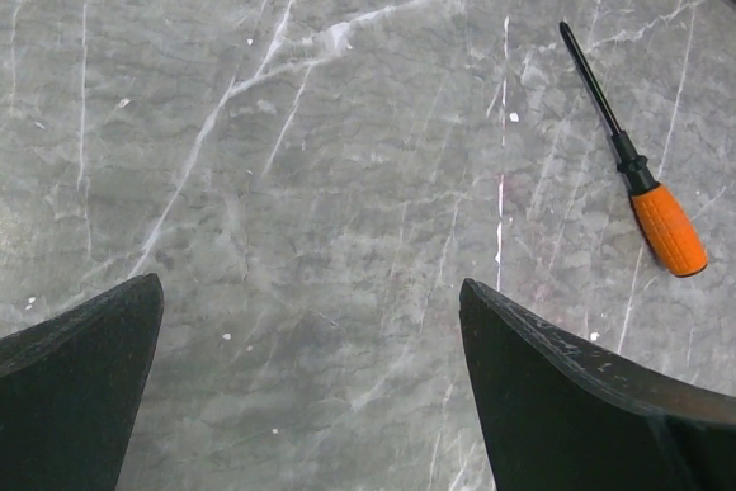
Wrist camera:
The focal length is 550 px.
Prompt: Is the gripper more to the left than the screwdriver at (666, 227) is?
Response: yes

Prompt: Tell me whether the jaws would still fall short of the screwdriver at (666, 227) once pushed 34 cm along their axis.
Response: no

